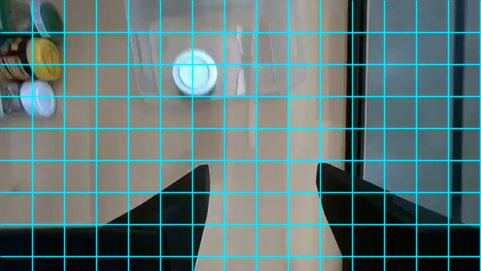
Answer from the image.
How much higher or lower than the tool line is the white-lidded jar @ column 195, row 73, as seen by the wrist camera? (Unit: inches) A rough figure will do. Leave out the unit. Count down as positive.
-1
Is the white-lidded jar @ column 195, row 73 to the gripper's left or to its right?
left
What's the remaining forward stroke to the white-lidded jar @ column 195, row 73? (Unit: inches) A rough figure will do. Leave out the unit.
6
